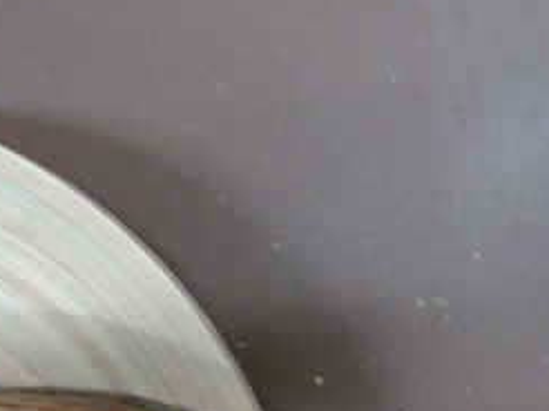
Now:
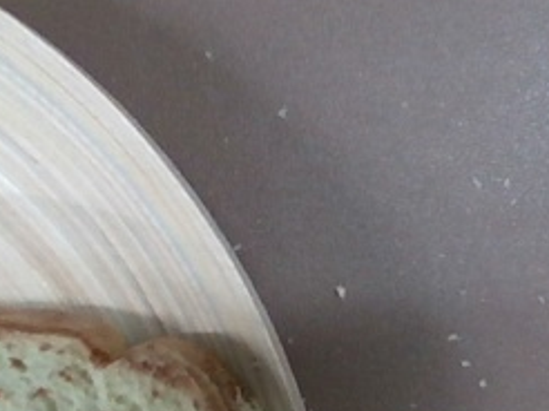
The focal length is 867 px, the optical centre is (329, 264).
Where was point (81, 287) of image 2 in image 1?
[127, 383]
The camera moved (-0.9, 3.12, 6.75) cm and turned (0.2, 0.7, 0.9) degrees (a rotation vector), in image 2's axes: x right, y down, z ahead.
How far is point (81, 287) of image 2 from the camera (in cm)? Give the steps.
Match in image 1: (127, 383)
Lens distortion: small
Without the rotation = (127, 383) rotated by (-0.2, -0.7, -0.9) degrees = (118, 390)
Parallax in y = 390 - 287 = 103 px
Pixels from centre = 390 - 264 = 126 px
Depth = (focal length × move down - pixels from centre × move ahead) / parallax = (867 × 3.12 - 126 × 6.75) / 103 = (2705.04 - 850.5) / 103 = 1854.54 / 103 = 18.0 cm
